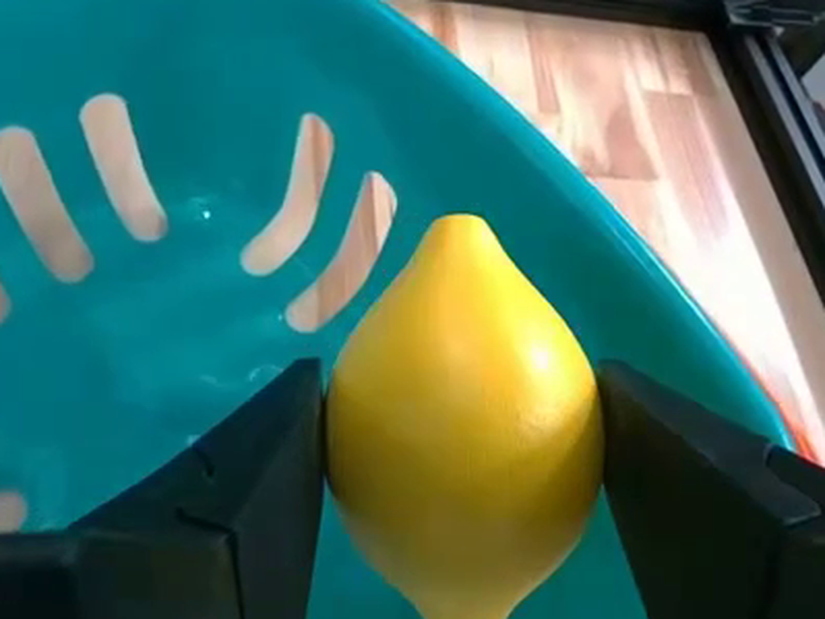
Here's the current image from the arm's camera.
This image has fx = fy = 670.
Question: gripper aperture needed for the yellow lemon?
Answer: Just about 1.7 inches.

Question: Depth to the yellow lemon, please.
Answer: I'd say 3.4 inches.

